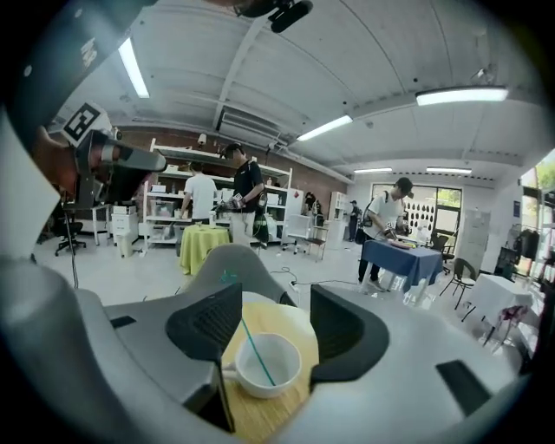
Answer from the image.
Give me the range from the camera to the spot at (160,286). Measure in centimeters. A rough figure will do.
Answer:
About 114 centimeters.
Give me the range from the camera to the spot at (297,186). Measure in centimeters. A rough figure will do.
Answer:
About 428 centimeters.
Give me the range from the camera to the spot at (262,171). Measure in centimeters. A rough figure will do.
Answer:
About 323 centimeters.
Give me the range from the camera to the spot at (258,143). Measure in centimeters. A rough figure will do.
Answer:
About 322 centimeters.
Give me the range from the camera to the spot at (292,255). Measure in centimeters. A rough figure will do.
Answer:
About 289 centimeters.
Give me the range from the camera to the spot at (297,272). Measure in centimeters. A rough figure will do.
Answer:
About 206 centimeters.
